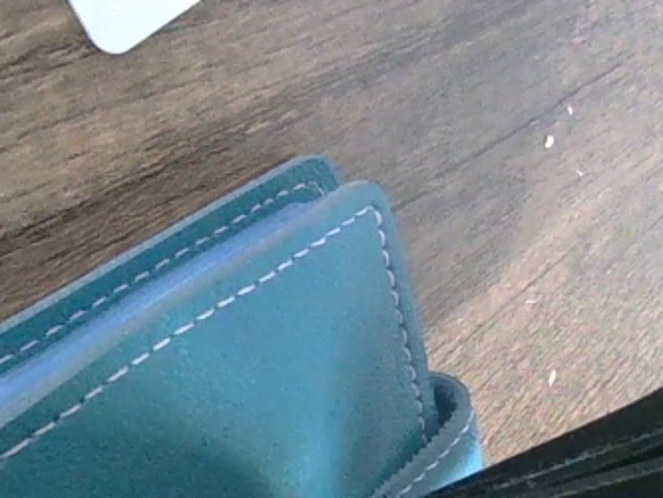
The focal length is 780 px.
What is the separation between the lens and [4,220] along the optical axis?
3.17 inches

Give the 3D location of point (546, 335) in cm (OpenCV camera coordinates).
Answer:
(4.4, 1.8, 16.2)

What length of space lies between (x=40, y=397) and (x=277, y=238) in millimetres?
33

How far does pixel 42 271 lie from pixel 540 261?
10.3 centimetres

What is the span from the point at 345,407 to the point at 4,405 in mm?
43

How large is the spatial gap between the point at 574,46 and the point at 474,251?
0.153 ft

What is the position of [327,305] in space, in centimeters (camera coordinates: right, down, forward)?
(-0.1, 0.7, 9.5)

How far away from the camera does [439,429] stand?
0.377ft

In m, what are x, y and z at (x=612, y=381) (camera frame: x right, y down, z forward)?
(0.067, 0.032, 0.187)

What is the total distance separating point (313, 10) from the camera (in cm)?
10.7

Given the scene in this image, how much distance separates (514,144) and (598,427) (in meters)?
0.068

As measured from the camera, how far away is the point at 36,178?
8.2 cm

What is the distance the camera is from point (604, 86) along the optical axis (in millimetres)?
165

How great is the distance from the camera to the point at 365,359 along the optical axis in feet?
0.330

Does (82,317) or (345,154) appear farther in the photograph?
(345,154)

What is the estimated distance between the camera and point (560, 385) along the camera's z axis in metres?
0.169

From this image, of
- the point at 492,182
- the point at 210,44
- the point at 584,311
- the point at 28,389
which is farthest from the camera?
the point at 584,311

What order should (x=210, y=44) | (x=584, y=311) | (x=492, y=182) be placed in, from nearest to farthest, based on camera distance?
(x=210, y=44) < (x=492, y=182) < (x=584, y=311)

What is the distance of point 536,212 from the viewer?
15.3 centimetres

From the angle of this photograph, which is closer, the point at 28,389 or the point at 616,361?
the point at 28,389

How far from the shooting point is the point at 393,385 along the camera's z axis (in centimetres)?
10.5

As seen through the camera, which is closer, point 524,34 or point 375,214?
point 375,214

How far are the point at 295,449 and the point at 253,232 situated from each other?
0.088ft
